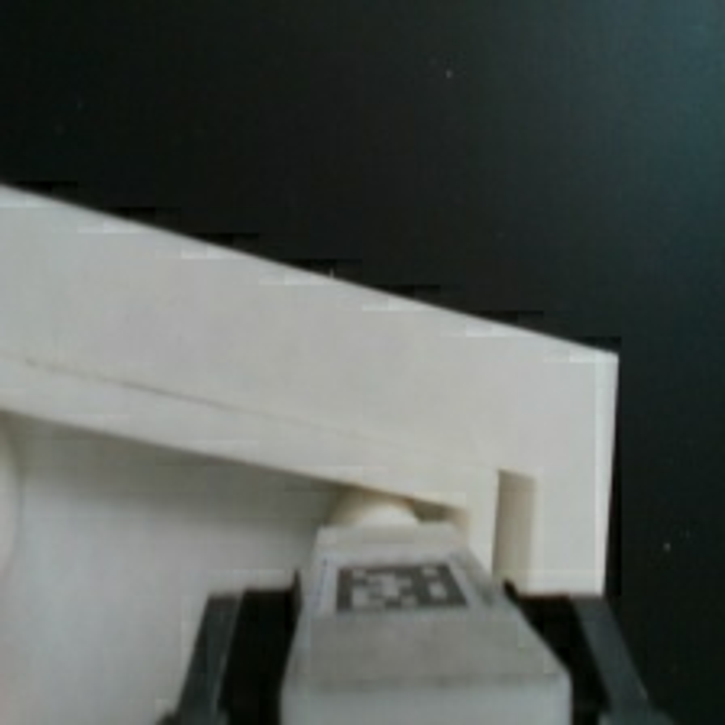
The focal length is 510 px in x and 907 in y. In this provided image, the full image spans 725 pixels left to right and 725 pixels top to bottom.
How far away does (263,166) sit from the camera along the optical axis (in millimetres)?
144

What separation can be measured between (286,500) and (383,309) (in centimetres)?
4.7

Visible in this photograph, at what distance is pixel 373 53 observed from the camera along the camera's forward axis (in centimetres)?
14.7

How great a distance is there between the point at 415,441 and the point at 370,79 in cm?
6.3

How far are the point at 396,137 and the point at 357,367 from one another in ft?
0.158

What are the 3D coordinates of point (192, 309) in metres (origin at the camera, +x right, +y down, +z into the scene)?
(-0.039, -0.006, 0.115)

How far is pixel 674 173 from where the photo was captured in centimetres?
15.8

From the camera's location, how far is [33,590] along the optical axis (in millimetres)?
138

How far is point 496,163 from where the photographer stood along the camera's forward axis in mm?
152

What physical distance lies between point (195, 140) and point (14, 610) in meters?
0.087

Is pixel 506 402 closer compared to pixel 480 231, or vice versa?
pixel 506 402

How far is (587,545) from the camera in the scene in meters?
0.126

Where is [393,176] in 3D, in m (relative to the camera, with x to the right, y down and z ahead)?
(0.007, -0.030, 0.148)

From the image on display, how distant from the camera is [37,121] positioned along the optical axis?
13.6 centimetres

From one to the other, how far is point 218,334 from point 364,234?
0.049 meters

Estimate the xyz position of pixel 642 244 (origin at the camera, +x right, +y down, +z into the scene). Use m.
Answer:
(0.084, -0.019, 0.158)

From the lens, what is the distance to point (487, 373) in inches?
4.86

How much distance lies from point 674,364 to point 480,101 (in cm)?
7.6

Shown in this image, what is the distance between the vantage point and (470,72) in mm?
150

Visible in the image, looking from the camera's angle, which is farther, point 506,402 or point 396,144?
point 396,144
